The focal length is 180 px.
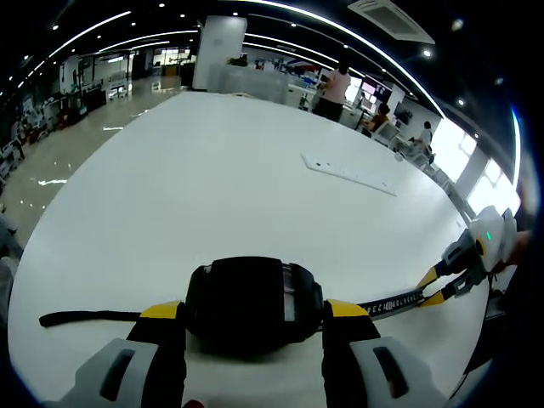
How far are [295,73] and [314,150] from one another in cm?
580.4

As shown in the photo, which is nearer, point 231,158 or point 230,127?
point 231,158

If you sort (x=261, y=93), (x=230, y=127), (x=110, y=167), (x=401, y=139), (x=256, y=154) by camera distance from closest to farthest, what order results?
(x=110, y=167) < (x=256, y=154) < (x=230, y=127) < (x=261, y=93) < (x=401, y=139)

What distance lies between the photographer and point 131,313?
0.359 feet

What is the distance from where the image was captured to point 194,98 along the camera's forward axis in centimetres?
56.5

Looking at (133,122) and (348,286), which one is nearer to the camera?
(348,286)

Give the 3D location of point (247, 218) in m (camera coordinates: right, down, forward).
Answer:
(-0.016, 0.003, 0.216)

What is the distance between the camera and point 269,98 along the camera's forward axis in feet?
2.668

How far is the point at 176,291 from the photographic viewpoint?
13.8 cm

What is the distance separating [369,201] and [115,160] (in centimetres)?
49.8

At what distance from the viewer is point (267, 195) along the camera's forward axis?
25.2cm

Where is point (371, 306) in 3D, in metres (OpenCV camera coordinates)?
(0.121, 0.100, 0.153)

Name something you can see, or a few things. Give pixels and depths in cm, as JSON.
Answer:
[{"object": "round black tape-measure case", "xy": [253, 293], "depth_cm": 7.3}]

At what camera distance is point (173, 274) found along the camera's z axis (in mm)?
148

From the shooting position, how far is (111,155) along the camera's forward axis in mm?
236

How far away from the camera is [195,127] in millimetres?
362

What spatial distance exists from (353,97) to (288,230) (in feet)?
14.149

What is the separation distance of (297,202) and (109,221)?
0.257m
